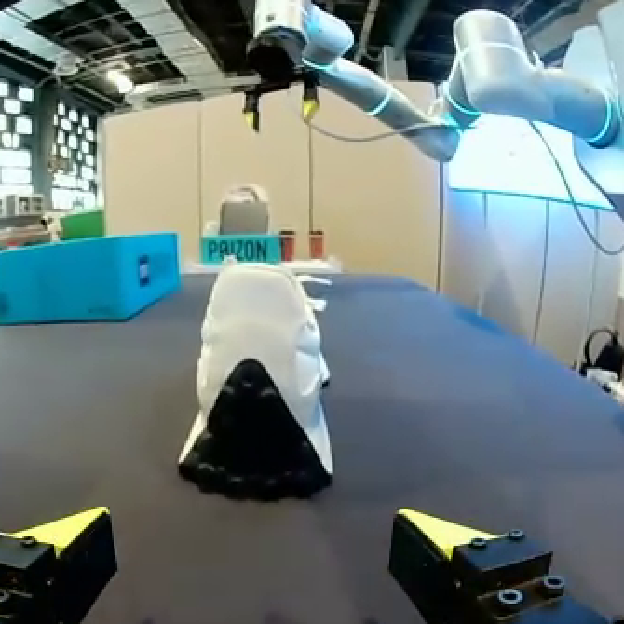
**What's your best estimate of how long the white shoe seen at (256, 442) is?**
At full length, the white shoe seen at (256, 442) measures close to 12.5 centimeters.

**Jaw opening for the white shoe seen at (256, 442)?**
The white shoe seen at (256, 442) measures 6.7 centimeters across.

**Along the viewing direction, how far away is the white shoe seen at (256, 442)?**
Judging by eye, the white shoe seen at (256, 442) is 20.0 centimeters from the camera.

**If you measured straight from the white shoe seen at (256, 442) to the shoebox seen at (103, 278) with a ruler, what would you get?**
The straight-line distance between the white shoe seen at (256, 442) and the shoebox seen at (103, 278) is 50.6 centimeters.

